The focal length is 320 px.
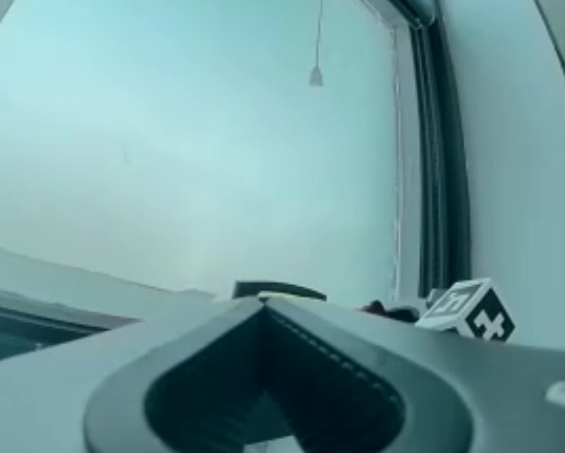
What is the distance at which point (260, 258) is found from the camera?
0.418 meters

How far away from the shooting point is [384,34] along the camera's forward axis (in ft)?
2.254

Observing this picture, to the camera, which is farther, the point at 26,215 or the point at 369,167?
the point at 369,167

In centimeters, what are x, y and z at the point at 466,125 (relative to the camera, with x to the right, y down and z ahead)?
(42.1, -20.9, 64.9)

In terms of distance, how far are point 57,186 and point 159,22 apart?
0.234 metres

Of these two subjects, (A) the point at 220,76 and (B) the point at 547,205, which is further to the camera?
(B) the point at 547,205

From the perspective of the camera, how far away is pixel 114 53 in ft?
0.946

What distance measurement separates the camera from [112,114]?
292 mm

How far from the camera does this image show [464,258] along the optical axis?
0.602 meters

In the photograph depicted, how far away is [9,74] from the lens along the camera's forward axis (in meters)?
0.219

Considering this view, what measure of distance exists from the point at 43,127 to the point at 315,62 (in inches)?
17.23

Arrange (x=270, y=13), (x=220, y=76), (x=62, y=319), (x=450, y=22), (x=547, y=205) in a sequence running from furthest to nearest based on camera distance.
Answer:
(x=450, y=22), (x=547, y=205), (x=270, y=13), (x=220, y=76), (x=62, y=319)

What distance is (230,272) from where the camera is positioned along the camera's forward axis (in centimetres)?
38.7

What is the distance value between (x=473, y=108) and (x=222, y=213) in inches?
24.39

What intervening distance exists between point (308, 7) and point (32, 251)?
1.915 ft

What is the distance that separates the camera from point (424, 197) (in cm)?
62.5

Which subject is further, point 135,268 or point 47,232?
point 135,268

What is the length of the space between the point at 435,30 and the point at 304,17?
16.29 inches

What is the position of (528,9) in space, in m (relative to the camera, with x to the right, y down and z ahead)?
(0.611, -0.475, 0.552)

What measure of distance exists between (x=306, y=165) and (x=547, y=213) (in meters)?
0.478

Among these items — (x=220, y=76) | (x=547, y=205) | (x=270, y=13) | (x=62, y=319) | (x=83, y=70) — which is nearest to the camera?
(x=62, y=319)

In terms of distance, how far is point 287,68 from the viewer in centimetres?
46.2

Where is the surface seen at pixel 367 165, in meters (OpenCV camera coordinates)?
(0.163, -0.112, 0.592)
